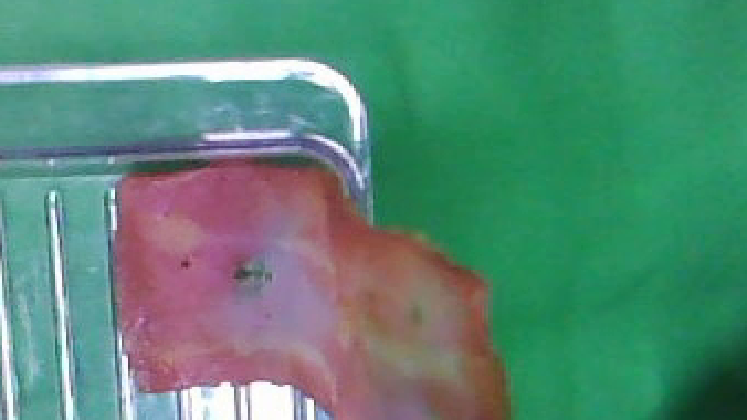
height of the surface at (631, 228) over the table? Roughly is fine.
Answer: approx. 0 cm
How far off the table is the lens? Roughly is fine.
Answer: approx. 21 cm
